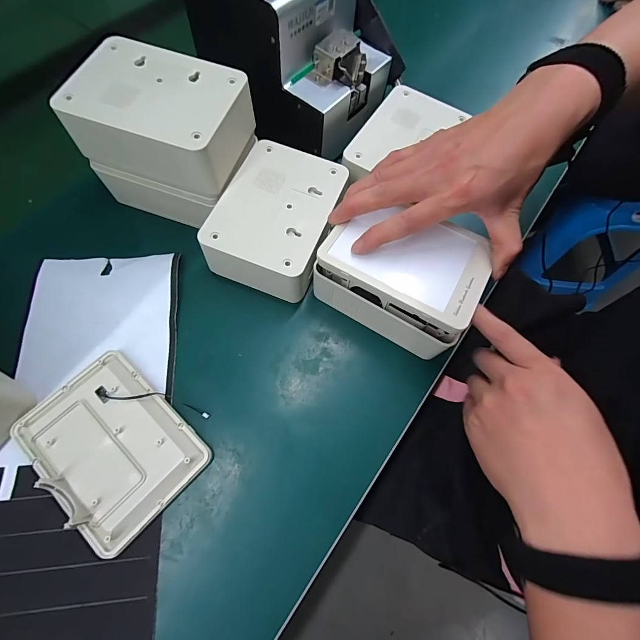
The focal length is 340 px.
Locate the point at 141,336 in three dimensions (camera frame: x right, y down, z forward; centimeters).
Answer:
(-16.6, 1.5, 31.7)

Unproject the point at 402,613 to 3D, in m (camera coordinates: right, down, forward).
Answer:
(0.218, 0.780, 0.908)

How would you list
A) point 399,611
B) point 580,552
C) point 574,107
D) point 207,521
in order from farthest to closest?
point 399,611
point 207,521
point 574,107
point 580,552

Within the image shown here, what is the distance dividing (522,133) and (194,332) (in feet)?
1.020

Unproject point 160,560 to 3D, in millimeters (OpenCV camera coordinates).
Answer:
(-121, 182, 259)

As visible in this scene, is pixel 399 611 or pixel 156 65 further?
pixel 399 611

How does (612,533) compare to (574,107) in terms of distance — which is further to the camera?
(574,107)

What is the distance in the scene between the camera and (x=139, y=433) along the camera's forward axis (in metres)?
0.277

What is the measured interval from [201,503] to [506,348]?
10.52 inches

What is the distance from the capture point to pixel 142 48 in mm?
308

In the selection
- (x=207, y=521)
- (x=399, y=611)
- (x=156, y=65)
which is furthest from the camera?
(x=399, y=611)

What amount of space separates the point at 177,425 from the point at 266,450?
0.256 ft

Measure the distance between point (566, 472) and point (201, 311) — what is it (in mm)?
309

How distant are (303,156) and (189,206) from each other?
125 mm

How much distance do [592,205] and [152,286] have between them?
96.6cm

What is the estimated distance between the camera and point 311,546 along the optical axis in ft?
0.885

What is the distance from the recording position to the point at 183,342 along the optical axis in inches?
12.60

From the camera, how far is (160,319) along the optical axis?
0.323 meters

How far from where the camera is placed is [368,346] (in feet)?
1.093

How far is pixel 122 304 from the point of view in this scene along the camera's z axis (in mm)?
327

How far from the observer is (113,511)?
254mm

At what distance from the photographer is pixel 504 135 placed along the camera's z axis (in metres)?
0.245

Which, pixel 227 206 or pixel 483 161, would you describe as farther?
pixel 227 206
